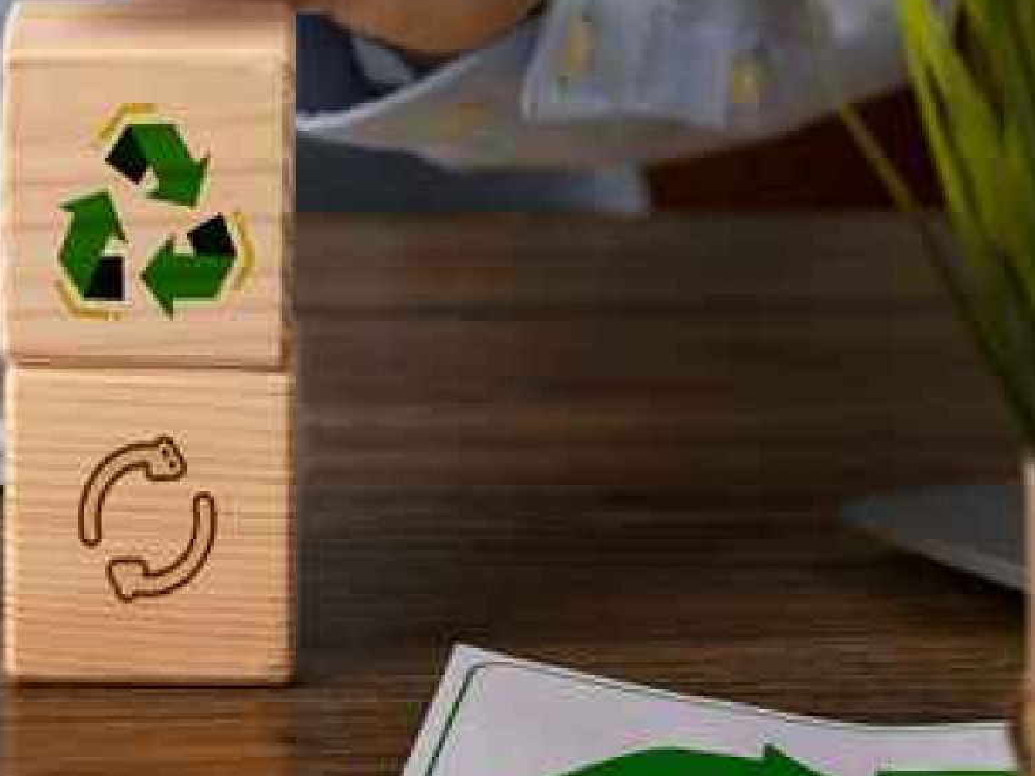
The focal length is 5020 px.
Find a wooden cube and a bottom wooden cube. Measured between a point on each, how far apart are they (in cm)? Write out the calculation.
Wooden cube: pixel (143, 181), depth: about 80.9 cm
Bottom wooden cube: pixel (150, 526), depth: about 82.5 cm
Difference in the image plane: about 5.8 cm
Depth difference = 82.5 - 80.9 = 1.6 cm
Total distance = sqrt(difference in the image plane^2 + depth difference^2) = sqrt(5.8^2 + 1.6^2) = 6.0 cm
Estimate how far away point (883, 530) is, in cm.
88.1
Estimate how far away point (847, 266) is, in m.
1.12
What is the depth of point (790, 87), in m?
1.14
